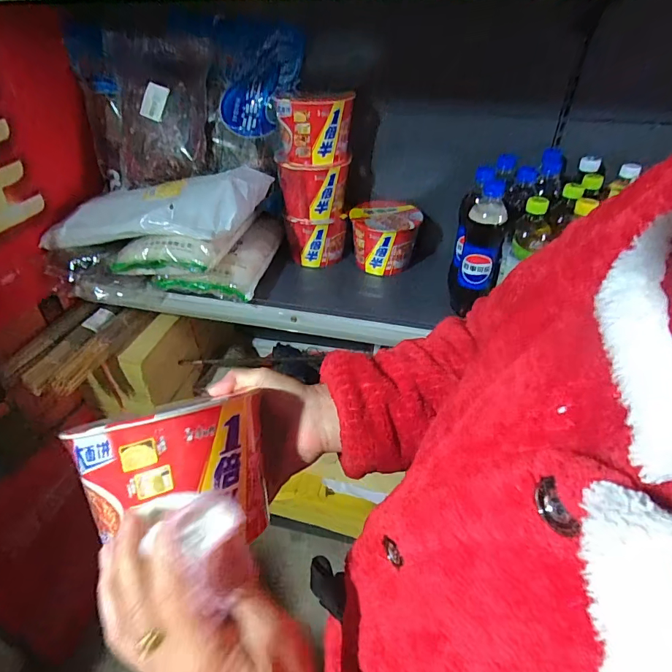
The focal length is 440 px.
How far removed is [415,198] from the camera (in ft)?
3.11

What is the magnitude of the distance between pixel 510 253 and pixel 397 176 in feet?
1.07

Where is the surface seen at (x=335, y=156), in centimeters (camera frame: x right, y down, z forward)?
(-0.1, -33.4, 81.6)

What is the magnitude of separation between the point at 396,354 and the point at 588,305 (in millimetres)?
182

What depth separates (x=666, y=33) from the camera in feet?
2.52

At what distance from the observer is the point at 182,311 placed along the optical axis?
876 millimetres

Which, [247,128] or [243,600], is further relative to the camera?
[247,128]

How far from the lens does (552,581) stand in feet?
0.53

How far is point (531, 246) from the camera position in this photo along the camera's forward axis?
693 mm

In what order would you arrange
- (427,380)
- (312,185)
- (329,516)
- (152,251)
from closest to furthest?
(427,380) → (152,251) → (312,185) → (329,516)

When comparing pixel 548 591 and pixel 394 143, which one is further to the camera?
pixel 394 143

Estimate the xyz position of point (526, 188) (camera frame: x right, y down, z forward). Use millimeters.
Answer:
(331, -256, 762)

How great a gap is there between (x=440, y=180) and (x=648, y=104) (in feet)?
1.33

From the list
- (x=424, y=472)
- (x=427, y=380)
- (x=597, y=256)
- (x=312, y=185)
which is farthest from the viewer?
(x=312, y=185)

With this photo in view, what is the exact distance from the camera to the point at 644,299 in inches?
5.78

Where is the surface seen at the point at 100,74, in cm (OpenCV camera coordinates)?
(-44.9, -49.9, 83.5)

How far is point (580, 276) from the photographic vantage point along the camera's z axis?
0.23m

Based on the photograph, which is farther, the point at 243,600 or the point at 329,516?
the point at 329,516

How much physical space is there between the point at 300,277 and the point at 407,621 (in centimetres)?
77.2

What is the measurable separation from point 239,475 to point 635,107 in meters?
0.99

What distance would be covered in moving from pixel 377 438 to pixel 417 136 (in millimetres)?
709

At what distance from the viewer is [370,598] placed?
0.26m

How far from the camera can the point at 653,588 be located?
0.10 m
